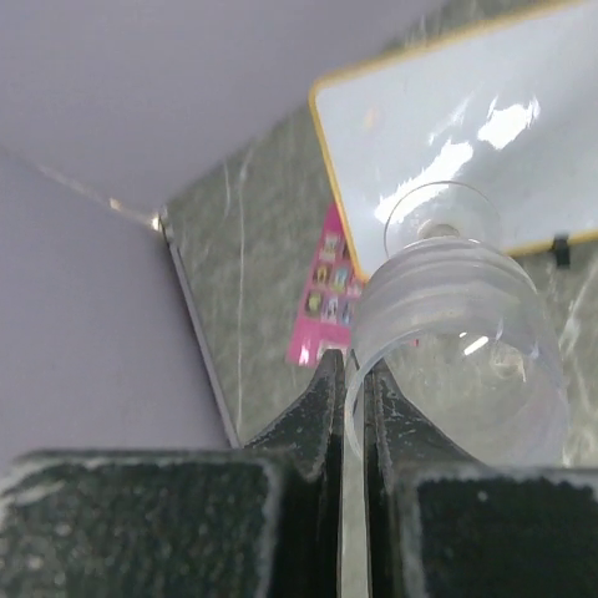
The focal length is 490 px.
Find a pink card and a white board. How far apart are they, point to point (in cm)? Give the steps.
Pink card: at (332, 292), depth ≈ 57.5 cm
White board: at (522, 109), depth ≈ 44.7 cm
Difference in the image plane ≈ 24.7 cm
Depth difference = 57.5 - 44.7 = 12.8 cm
Total distance = √(difference in the image plane² + depth difference²) = √(24.7² + 12.8²) = 27.8 cm
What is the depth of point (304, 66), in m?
0.629
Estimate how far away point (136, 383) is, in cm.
53.8
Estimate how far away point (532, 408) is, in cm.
15.9
